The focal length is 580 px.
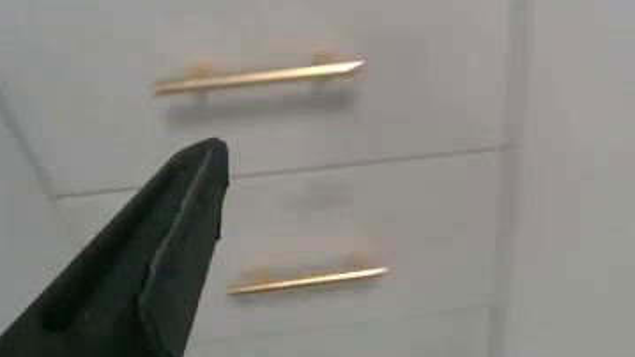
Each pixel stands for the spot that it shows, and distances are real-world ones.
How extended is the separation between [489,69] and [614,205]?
0.238m

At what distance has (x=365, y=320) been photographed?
0.697 metres

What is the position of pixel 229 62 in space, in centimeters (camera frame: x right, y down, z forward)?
(-7.0, -9.4, 48.5)

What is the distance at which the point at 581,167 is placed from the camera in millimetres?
555

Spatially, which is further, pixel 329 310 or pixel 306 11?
pixel 329 310

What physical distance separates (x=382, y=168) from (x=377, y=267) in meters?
0.137

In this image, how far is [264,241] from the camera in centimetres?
60.9

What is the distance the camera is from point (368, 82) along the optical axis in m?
0.495

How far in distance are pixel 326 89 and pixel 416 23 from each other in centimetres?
9.5

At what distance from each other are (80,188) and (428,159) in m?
0.322

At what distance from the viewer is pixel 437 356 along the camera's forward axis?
0.749 meters

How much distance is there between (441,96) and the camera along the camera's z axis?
0.504 metres

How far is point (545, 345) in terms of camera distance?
747 mm

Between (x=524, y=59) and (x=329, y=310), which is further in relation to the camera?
(x=329, y=310)

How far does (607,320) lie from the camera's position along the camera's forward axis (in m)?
0.720

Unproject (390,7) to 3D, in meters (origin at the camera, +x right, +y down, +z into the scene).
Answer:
(0.058, -0.136, 0.454)

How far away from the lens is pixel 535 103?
20.03 inches

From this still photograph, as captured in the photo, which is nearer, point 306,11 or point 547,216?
point 306,11

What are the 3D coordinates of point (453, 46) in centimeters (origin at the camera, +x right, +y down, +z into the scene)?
(11.5, -11.1, 47.4)

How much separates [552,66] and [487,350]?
1.391ft

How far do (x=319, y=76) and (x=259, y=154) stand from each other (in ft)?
0.338
